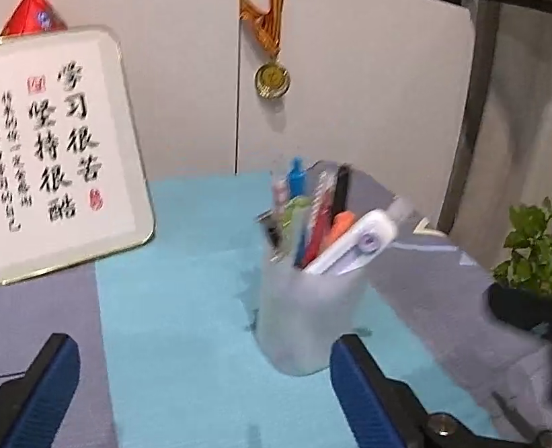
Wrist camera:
- Along the viewing direction, how far away is the point at (39, 150), in cm? Digits only.
= 34.3
- Which has the lower depth value, the point at (401, 431) or the point at (484, 380)?
= point at (401, 431)
- Tell me if the point at (460, 396) is beyond 10 cm from the camera.
= yes
- Determine whether the point at (292, 270) or the point at (235, 246) is closer to the camera.
= point at (292, 270)
- Tell me how far into the scene the point at (282, 271) sits, measured from the camera. In cm, please. Digits only.
= 25.8
- What distance is there between the point at (39, 150) and the point at (282, 271), in cm? Digits only.
= 26.4
